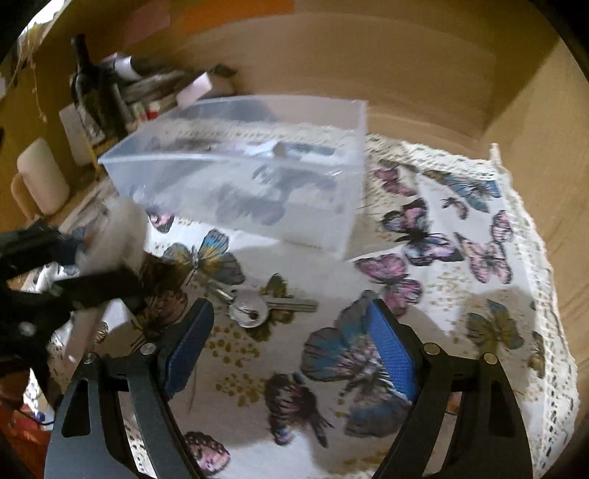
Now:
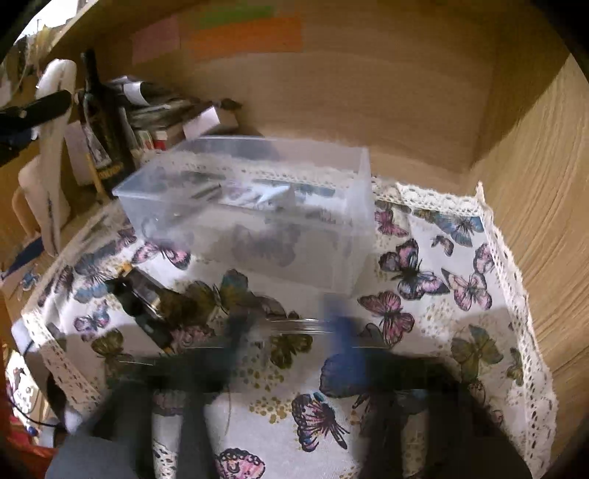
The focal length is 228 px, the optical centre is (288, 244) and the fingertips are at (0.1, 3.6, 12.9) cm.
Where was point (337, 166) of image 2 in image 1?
[336, 125]
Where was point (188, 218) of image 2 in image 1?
[176, 182]
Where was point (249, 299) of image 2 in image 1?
[228, 260]
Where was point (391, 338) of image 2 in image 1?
[395, 309]
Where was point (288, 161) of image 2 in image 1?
[285, 122]
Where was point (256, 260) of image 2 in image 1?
[241, 220]
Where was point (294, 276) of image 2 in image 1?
[282, 235]
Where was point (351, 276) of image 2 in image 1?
[347, 234]
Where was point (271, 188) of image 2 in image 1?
[262, 145]
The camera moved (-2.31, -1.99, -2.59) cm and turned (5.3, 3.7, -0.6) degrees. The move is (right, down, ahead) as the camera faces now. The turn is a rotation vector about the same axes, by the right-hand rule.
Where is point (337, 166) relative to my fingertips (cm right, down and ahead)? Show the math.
Match in image 1: (336, 125)
Lens distortion: too large to triangulate
Estimated depth ≈ 28.9 cm
Right of the camera ≈ 6.5 cm
Down from the camera ≈ -10.5 cm
From the fingertips = (right, down, depth) - fingertips = (6.5, -10.5, 28.9) - (0.1, 3.6, 12.9) = (6.4, -14.1, 16.0) cm
Between the fingers? no
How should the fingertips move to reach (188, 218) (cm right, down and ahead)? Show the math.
Match in image 1: (176, 182)
Lens distortion: too large to triangulate
Estimated depth ≈ 18.3 cm
Right of the camera ≈ -8.7 cm
Down from the camera ≈ -2.2 cm
From the fingertips = (right, down, depth) - fingertips = (-8.7, -2.2, 18.3) - (0.1, 3.6, 12.9) = (-8.8, -5.8, 5.4) cm
Between the fingers? no
